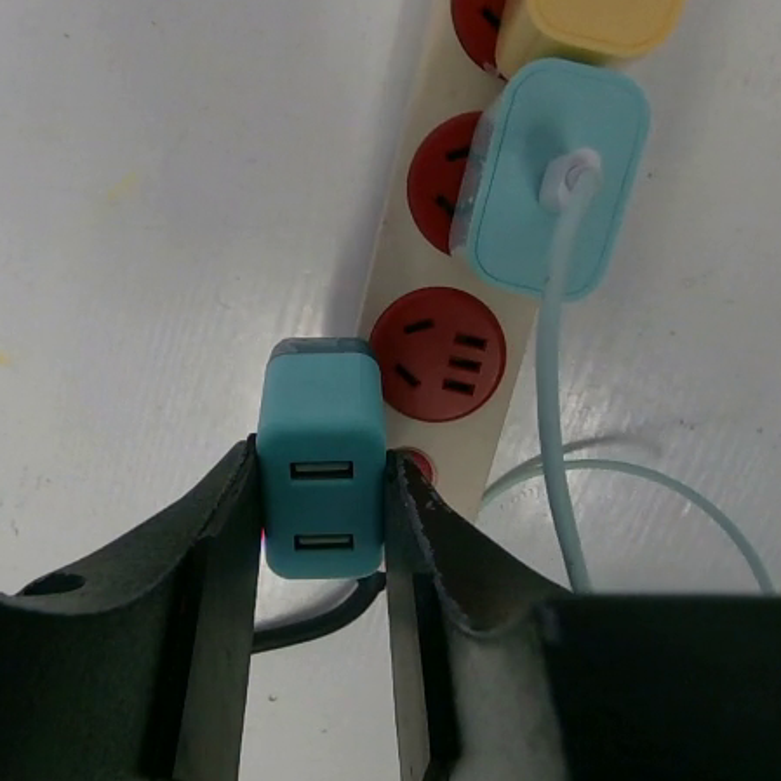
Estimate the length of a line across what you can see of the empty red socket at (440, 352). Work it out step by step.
Actual size ≈ 3.7 cm
Opposite edges: (424, 287), (457, 418)
Size in pixels = √((457 − 424)² + (418 − 287)²) = 135 px
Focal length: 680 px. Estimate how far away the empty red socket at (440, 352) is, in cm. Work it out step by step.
Depth = focal length × actual size ÷ size in pixels = 680 × 3.7 ÷ 135 = 18.6 cm
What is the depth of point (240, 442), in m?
0.144
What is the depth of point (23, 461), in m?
0.235
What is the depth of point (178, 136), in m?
0.207
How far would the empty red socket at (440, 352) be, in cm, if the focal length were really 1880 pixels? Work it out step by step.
Depth = focal length × actual size ÷ size in pixels = 1880 × 3.7 ÷ 135 = 51.5 cm
